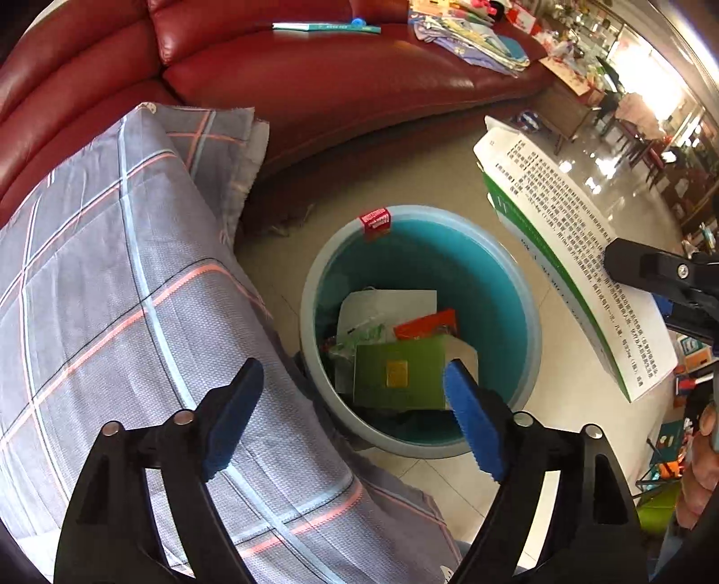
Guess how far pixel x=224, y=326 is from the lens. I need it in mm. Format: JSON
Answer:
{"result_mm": 144}
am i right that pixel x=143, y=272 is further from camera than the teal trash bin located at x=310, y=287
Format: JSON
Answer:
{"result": false}
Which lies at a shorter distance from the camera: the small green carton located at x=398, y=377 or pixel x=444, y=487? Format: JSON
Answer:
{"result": "small green carton located at x=398, y=377"}
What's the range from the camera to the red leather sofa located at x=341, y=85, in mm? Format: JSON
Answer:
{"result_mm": 414}
